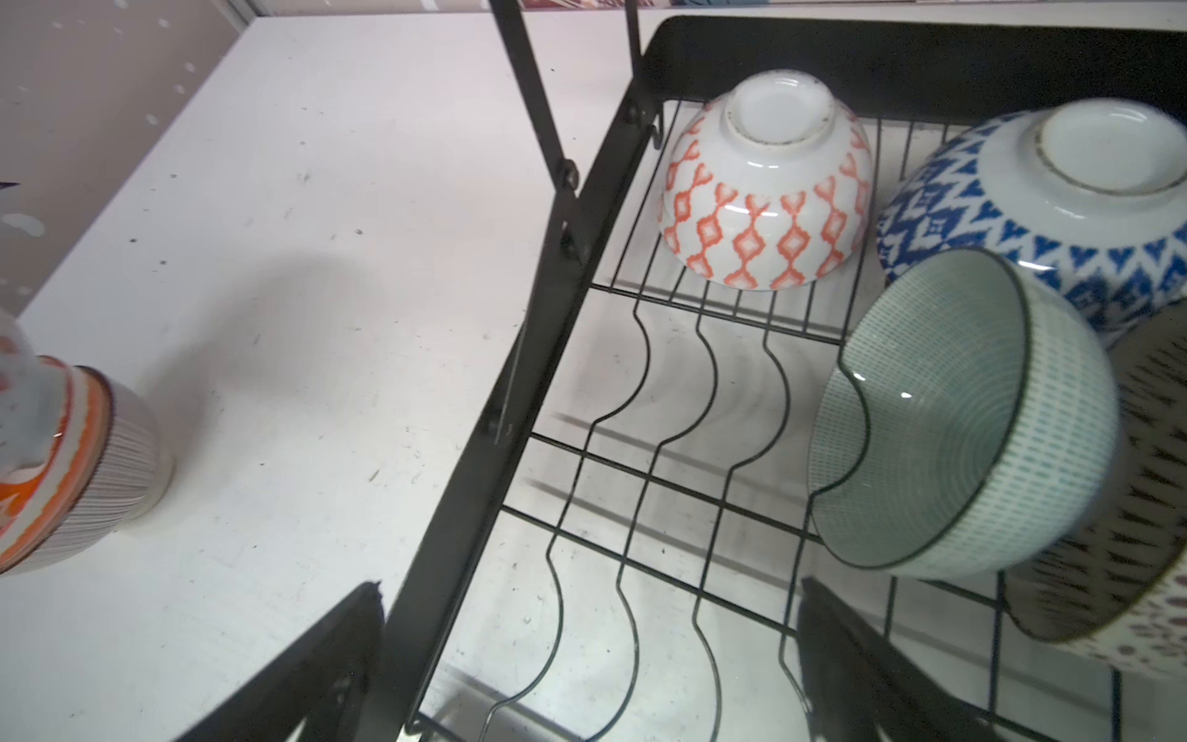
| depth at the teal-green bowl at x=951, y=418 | 6 inches. |
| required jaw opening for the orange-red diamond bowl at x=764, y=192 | 4 inches. |
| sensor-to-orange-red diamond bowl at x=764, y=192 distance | 8 inches. |
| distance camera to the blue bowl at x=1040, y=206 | 6 inches. |
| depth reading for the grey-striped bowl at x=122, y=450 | 9 inches. |
